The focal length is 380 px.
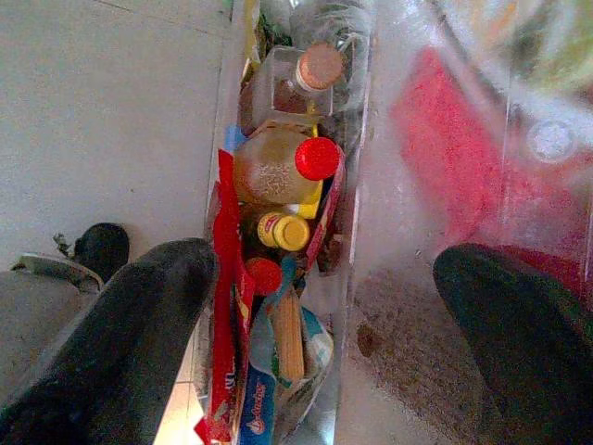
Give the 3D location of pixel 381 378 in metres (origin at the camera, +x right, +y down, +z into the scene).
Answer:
(0.033, 0.062, 0.145)

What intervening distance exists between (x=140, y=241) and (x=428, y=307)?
57.1cm

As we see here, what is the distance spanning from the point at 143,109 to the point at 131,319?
0.602 meters

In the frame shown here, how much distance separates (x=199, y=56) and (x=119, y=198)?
267mm

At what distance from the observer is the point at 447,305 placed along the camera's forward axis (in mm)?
97

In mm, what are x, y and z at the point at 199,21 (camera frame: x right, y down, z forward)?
(-161, -325, 616)

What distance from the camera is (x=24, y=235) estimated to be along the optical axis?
53.7cm

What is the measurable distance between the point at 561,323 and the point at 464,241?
0.050 m

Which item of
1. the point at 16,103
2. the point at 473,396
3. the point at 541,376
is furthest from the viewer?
the point at 16,103

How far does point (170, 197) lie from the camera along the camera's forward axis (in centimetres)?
61.7

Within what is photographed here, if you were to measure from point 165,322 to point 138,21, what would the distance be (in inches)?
25.37

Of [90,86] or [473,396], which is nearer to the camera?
[473,396]

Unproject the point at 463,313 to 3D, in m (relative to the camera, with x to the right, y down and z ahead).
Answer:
(0.040, 0.023, 0.089)

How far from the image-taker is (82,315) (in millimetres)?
64

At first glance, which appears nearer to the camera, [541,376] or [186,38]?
[541,376]

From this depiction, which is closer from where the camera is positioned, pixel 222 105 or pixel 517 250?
pixel 517 250

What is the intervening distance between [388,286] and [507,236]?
0.056 meters

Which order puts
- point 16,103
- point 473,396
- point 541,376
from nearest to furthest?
point 541,376 → point 473,396 → point 16,103

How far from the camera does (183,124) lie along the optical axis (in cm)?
61.9

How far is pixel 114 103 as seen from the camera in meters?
0.575

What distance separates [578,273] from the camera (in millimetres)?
87

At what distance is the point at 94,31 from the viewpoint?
0.559 metres

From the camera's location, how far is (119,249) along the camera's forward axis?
584 mm
